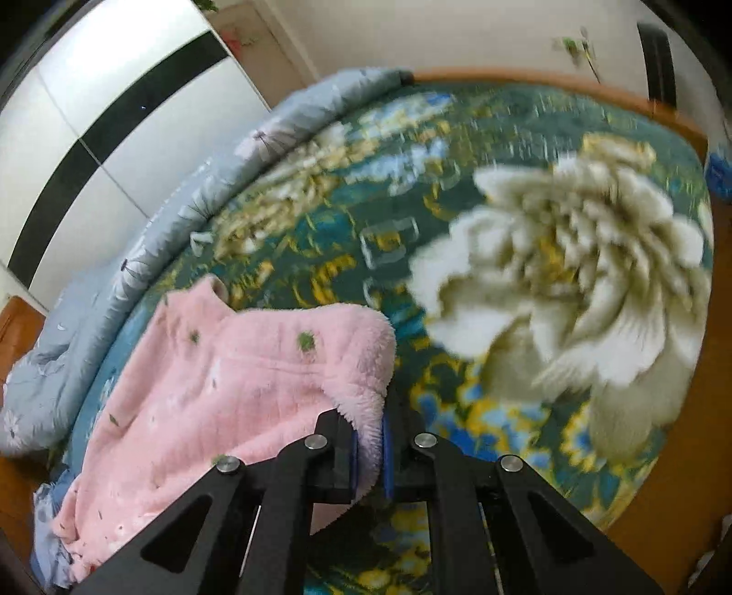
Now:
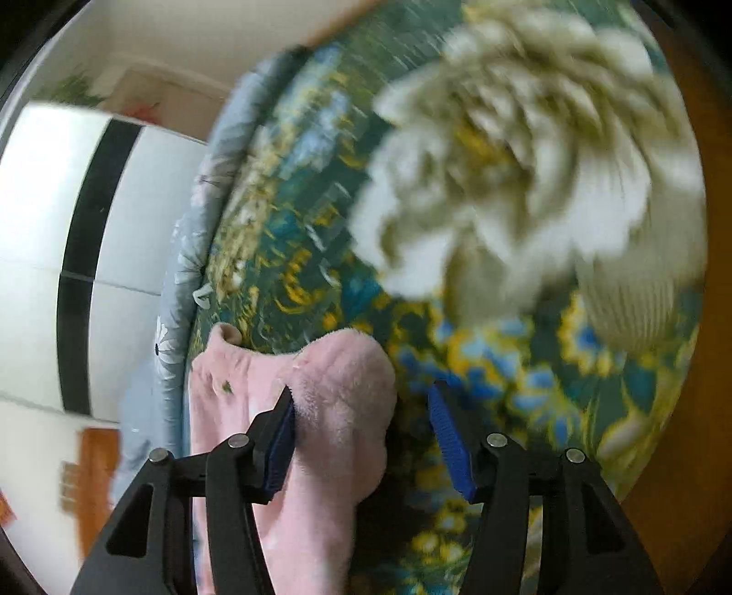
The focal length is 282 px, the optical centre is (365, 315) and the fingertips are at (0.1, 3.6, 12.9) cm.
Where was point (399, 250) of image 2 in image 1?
[456, 307]
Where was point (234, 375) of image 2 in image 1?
[209, 328]
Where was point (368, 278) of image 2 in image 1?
[414, 317]
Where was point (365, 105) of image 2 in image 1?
[463, 166]
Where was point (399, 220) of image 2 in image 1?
[465, 282]
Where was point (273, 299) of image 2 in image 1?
[290, 285]
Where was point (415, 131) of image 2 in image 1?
[505, 217]
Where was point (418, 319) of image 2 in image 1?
[452, 374]
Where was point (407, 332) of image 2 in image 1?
[438, 381]
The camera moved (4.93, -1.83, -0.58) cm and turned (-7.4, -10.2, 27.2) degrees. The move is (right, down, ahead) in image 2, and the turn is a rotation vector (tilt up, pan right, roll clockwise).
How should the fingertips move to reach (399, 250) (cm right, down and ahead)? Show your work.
Match in image 1: (456, 307)
Lens distortion: small
Corrected for the turn = (456, 307) rotated by (7.4, 10.2, -27.2) degrees = (492, 212)
Disparity in x = 492 − 399 = 93 px
Pixels from centre = 492 − 365 = 127 px
Depth = (focal length × move right − pixels from centre × move ahead) ÷ disparity = (282 × 4.93 − 127 × (-0.58)) ÷ 93 = (1390.26 − (-73.66)) ÷ 93 = 1463.92 ÷ 93 = 15.7 cm
Right of the camera = (x − centre x) × depth ÷ focal length = (399 − 365) × 15.7 ÷ 282 = 1.9 cm
Down from the camera = (y − centre y) × depth ÷ focal length = (250 − 315) × 15.7 ÷ 282 = -3.6 cm
From the fingertips = (right, down, depth) − fingertips = (1.9, -3.6, 15.7) − (0.1, 3.6, 12.9) = (1.8, -7.2, 2.8) cm
Between the fingers? no
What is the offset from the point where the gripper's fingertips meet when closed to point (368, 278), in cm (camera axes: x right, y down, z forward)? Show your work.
Match in image 1: (414, 317)
Lens distortion: small
Corrected for the turn = (414, 317) rotated by (7.4, 10.2, -27.2) degrees = (453, 245)
Disparity in x = 453 − 368 = 85 px
Pixels from centre = 453 − 365 = 88 px
Depth = (focal length × move right − pixels from centre × move ahead) ÷ disparity = (282 × 4.93 − 88 × (-0.58)) ÷ 85 = (1390.26 − (-51.04)) ÷ 85 = 1441.3 ÷ 85 = 17.0 cm
Right of the camera = (x − centre x) × depth ÷ focal length = (368 − 365) × 17.0 ÷ 282 = 0.2 cm
Down from the camera = (y − centre y) × depth ÷ focal length = (278 − 315) × 17.0 ÷ 282 = -2.2 cm
From the fingertips = (right, down, depth) − fingertips = (0.2, -2.2, 17.0) − (0.1, 3.6, 12.9) = (0.1, -5.8, 4.1) cm
Between the fingers? no
